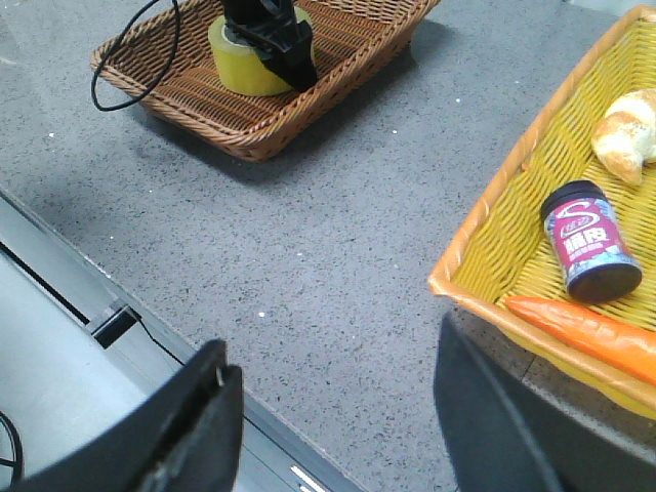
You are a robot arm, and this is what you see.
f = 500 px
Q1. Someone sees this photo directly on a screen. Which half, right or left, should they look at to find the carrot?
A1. Right

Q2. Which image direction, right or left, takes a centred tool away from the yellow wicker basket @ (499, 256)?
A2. Left

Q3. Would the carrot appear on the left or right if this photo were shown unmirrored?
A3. Right

